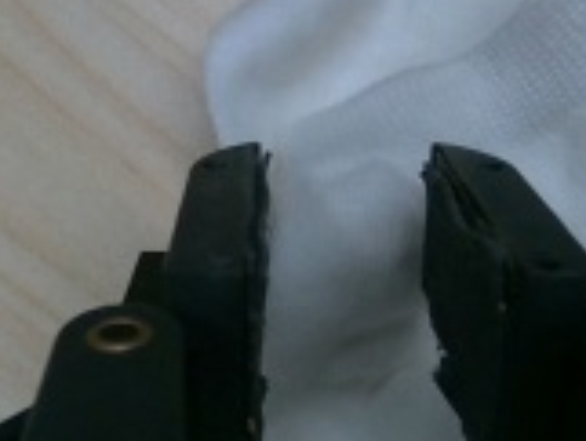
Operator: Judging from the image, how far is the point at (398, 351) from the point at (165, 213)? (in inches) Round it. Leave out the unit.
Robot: 2
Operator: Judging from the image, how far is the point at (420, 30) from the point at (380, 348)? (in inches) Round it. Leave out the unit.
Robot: 2
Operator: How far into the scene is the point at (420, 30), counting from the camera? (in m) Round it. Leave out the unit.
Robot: 0.12
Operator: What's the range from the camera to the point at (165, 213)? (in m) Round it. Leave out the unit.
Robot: 0.13
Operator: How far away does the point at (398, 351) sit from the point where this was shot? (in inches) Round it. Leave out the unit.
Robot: 4
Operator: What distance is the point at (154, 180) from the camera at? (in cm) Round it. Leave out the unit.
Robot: 13
